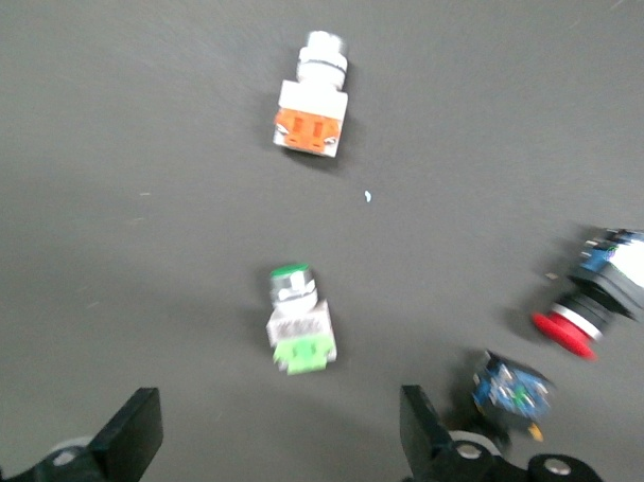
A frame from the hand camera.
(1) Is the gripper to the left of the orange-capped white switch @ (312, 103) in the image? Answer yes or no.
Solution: yes
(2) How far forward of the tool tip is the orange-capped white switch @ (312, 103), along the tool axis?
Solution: About 76 millimetres.
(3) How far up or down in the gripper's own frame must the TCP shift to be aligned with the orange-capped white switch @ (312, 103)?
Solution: Up: 142 millimetres.
